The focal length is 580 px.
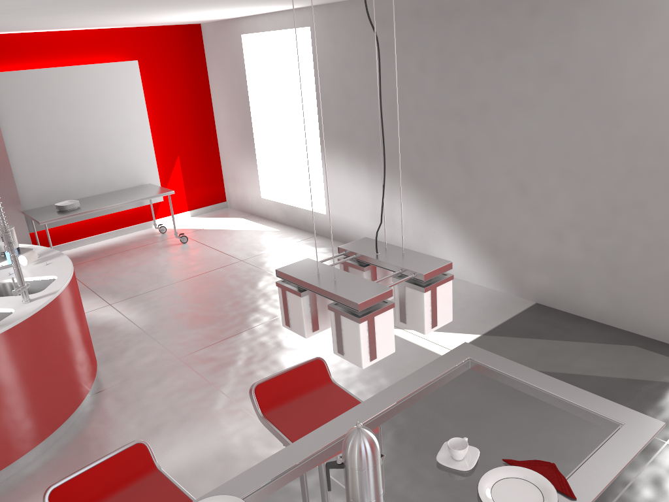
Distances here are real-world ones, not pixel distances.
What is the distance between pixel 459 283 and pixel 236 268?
2.40 m

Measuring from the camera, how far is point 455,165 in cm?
522

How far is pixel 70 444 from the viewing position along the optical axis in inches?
143

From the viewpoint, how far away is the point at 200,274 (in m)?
6.21

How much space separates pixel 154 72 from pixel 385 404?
6776 millimetres

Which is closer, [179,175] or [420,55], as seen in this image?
[420,55]

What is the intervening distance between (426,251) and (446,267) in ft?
14.8

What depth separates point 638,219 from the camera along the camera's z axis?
13.5 feet

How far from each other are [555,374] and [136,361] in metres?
3.12

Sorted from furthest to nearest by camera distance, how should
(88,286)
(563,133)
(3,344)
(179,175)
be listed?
(179,175) → (88,286) → (563,133) → (3,344)

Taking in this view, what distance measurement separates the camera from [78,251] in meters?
7.29

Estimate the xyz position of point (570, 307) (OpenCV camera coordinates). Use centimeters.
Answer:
(193, 46, 472)

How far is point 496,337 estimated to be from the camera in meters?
4.46

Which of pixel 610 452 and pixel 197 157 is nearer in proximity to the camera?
pixel 610 452

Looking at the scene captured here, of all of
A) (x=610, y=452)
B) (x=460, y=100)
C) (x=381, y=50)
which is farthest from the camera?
(x=381, y=50)

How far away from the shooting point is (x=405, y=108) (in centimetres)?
549

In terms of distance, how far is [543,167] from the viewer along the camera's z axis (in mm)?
4564

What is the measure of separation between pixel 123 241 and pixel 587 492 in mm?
6912

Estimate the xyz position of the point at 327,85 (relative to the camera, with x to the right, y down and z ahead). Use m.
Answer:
(-0.07, -1.78, 6.26)

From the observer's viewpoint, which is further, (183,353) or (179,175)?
(179,175)

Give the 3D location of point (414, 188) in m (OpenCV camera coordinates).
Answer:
(0.79, -0.61, 5.69)

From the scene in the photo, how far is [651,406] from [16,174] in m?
6.58

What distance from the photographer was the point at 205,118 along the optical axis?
825 cm
